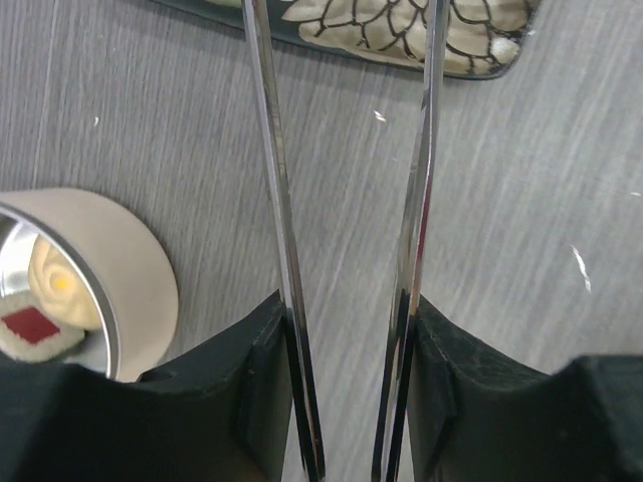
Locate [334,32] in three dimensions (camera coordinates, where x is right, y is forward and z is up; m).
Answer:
(0.006, 0.182, 0.087)

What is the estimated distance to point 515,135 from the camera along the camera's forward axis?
19.6 cm

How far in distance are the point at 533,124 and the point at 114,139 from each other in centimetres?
20.9

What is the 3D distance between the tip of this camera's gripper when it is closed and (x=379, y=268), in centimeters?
7.5

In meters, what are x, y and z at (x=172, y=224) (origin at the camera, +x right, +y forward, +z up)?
(-0.079, 0.237, 0.009)

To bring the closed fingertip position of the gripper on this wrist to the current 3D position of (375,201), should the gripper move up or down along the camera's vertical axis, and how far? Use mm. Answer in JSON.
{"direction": "up", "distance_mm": 38}

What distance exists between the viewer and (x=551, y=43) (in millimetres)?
185

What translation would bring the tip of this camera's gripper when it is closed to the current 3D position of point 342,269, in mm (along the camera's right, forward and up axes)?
(2, 76, 4)

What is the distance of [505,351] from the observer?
21.8 centimetres

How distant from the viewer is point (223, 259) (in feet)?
0.774

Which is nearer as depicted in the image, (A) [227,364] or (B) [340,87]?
(A) [227,364]

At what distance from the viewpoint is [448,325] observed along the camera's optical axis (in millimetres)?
102

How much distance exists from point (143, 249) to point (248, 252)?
51 mm

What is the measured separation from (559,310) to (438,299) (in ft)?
0.198

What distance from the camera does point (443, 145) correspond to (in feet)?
0.666

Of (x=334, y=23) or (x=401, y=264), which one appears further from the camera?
(x=401, y=264)

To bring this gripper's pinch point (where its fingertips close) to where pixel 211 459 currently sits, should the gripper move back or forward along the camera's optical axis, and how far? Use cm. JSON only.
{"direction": "back", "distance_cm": 8.8}

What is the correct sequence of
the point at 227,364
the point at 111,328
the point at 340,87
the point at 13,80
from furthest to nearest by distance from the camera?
1. the point at 13,80
2. the point at 340,87
3. the point at 111,328
4. the point at 227,364

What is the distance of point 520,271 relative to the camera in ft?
0.683

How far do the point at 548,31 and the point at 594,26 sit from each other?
20mm

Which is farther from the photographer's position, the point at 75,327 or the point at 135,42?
the point at 75,327

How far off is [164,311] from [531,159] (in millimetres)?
195

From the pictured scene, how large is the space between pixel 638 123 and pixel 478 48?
0.085 m

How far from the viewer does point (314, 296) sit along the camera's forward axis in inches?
9.09

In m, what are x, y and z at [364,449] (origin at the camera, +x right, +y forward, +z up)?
(0.025, 0.245, -0.119)

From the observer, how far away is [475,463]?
59 mm

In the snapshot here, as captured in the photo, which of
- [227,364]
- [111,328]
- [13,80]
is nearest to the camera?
[227,364]
